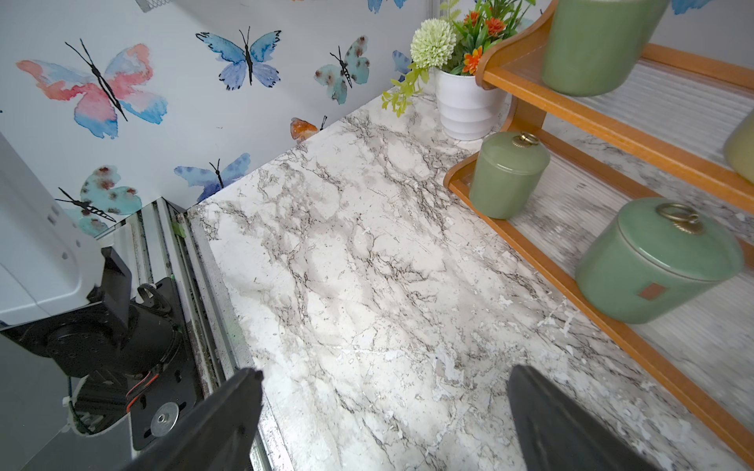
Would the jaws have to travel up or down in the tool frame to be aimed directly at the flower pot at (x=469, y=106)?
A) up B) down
A
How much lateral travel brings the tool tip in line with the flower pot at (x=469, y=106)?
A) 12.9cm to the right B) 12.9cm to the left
A
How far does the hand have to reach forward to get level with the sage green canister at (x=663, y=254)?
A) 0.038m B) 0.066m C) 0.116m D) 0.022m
C
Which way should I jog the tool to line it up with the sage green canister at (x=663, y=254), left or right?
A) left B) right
B
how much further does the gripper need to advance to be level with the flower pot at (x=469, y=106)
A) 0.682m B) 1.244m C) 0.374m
C
